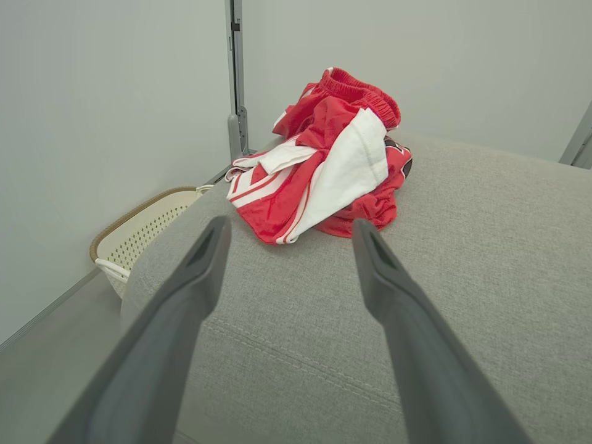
* **true distance the garment seen at 328,161 to point 351,24 (cm):** 72.7
* **distance from camera to the garment seen at 328,161 (cm):** 27.7
* **dist point 576,135 to point 131,172 (cm):** 109.3
* **point 291,192 vs point 381,35 closest:** point 291,192
* **viewer distance to point 384,234 (cm):** 30.8
* **depth reading for point 131,172 (cm):** 64.1
* **measured depth of point 576,135 (cm):** 76.3
* **closer to camera (point 351,24 vs point 233,126):** point 351,24
